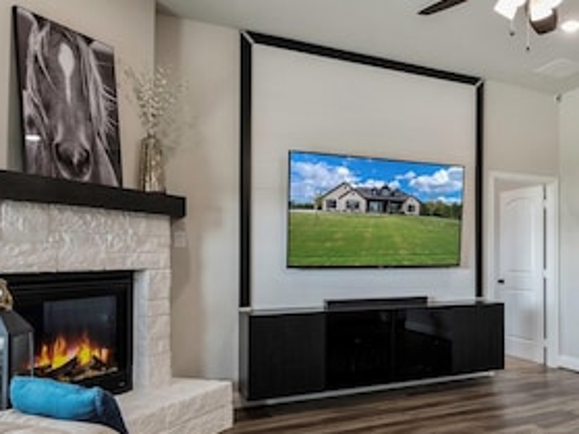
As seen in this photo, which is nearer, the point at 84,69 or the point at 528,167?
the point at 84,69

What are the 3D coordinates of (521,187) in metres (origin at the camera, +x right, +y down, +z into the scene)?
(2.62, -0.34, 5.68)

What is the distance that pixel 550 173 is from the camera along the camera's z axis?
5.05 meters

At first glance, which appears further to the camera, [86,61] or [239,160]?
[239,160]

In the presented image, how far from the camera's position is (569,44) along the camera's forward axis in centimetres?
387

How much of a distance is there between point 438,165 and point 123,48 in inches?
96.7

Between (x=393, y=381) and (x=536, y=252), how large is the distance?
233 centimetres

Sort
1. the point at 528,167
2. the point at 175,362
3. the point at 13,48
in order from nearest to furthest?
the point at 13,48 → the point at 175,362 → the point at 528,167

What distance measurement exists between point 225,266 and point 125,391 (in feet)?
3.62

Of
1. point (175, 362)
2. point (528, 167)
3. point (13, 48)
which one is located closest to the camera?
point (13, 48)

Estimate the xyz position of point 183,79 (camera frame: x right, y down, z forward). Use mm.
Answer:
(-669, -953, 4266)

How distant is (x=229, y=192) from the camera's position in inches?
170

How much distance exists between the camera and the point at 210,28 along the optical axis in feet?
14.3

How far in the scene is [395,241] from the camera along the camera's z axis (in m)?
4.49

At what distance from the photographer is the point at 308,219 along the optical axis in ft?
14.3

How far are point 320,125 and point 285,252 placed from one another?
1.06 m

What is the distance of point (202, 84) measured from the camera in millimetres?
4314

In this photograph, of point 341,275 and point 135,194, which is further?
point 341,275

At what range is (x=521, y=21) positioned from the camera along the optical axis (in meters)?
3.63

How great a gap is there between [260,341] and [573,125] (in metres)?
3.63

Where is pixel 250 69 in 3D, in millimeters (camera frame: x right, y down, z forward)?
(-226, -1087, 4364)

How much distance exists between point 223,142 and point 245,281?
1044 millimetres

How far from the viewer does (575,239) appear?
481cm
